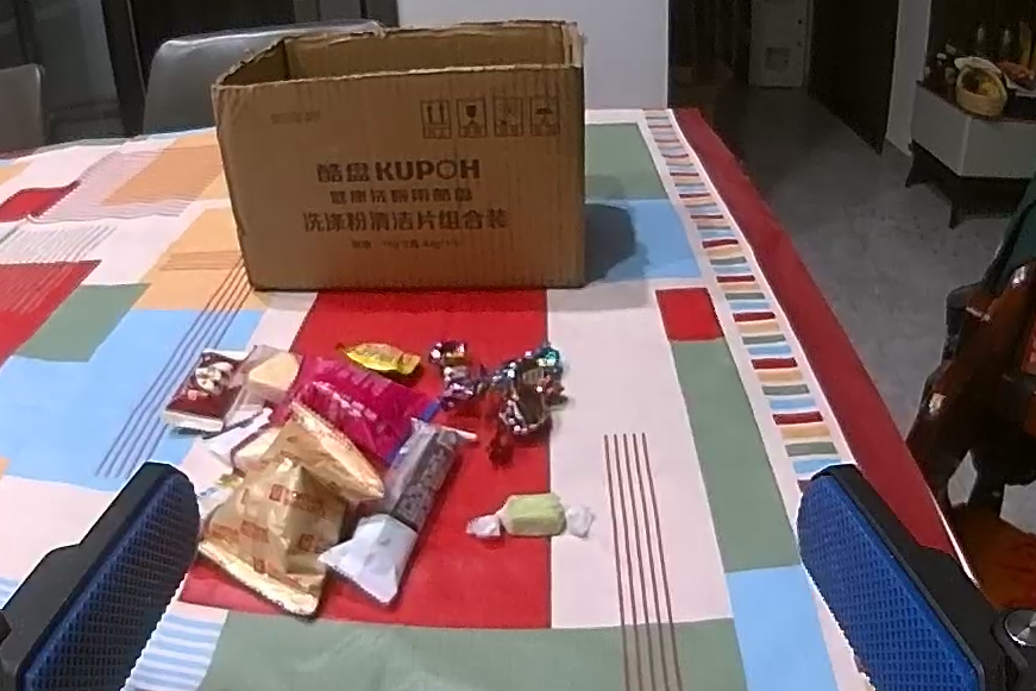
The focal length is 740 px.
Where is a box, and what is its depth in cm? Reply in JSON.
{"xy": [406, 163], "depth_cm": 44.8}
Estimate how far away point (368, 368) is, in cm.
39.1
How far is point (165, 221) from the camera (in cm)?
63.1
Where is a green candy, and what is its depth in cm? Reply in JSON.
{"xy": [533, 516], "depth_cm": 30.0}
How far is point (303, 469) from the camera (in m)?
0.285
